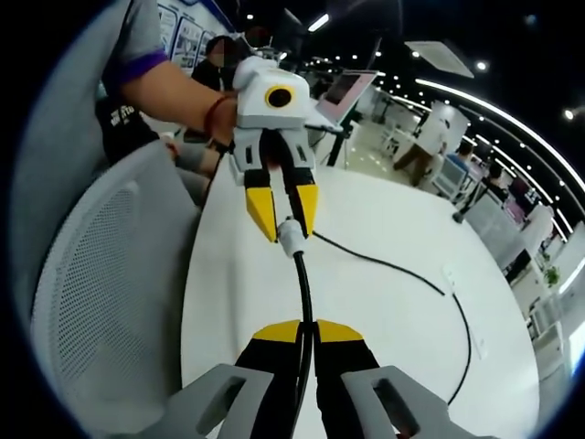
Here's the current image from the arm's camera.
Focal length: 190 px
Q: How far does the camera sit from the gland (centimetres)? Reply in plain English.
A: About 14.9 cm from the camera.
